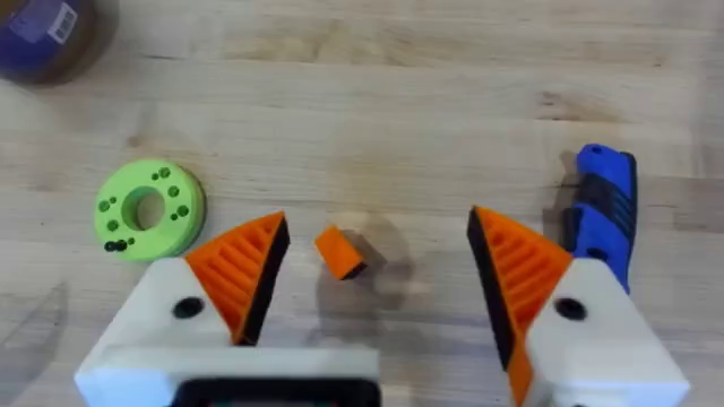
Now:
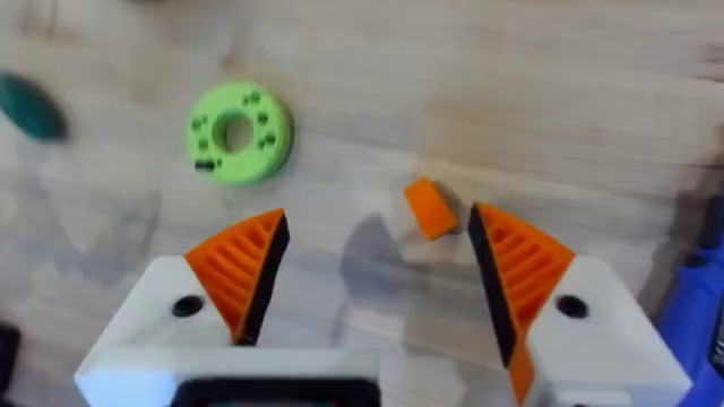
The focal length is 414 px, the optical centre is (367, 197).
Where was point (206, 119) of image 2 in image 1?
[115, 199]
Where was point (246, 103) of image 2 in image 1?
[155, 179]
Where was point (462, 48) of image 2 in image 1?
[351, 111]
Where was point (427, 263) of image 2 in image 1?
[347, 307]
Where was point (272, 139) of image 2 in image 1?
[184, 211]
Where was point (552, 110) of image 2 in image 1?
[434, 155]
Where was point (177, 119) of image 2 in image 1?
[82, 204]
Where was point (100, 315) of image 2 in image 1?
out of view
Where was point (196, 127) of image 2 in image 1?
[104, 208]
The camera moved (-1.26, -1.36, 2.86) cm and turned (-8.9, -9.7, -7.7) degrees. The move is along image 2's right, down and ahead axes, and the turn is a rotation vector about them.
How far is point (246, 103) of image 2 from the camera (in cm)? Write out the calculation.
Match in image 1: (155, 179)
Lens distortion: small
Without the rotation = (155, 179) rotated by (8.9, 9.7, 7.7) degrees = (242, 94)
Shift in y = 94 - 103 = -9 px, too small to triangulate
Estimated depth: about 34.8 cm
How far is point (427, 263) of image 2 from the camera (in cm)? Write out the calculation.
Match in image 1: (347, 307)
Lens distortion: small
Without the rotation = (347, 307) rotated by (8.9, 9.7, 7.7) degrees = (407, 242)
Shift in y = 242 - 263 = -21 px
Pixels from centre = 242 - 197 = 45 px
Depth = (focal length * move down - pixels from centre * move ahead) / shift = (414 * (-1.36) - 45 * 2.86) / (-21) = (-563.04 - 128.7) / (-21) = -691.74 / (-21) = 32.9 cm
